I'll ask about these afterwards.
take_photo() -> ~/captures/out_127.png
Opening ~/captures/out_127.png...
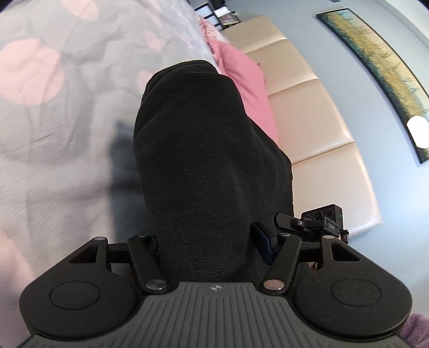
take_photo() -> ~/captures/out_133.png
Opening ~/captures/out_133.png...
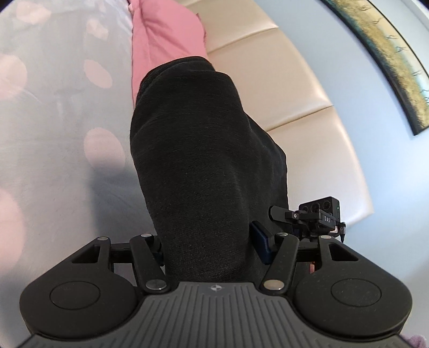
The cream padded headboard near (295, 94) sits seventy-four centimetres from the camera.
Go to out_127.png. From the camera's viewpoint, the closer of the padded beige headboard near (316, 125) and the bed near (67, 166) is the bed.
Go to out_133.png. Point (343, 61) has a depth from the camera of seventy-three centimetres.
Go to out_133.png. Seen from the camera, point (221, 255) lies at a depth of ten centimetres.
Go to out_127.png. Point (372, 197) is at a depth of eighty-one centimetres.
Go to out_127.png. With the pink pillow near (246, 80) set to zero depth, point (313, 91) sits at fifteen centimetres.
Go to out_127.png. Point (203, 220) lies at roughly eleven centimetres from the camera.
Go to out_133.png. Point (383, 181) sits sixty-seven centimetres from the camera.
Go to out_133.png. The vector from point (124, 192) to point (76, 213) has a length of eight centimetres.
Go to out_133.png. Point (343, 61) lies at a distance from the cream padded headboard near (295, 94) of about forty centimetres.
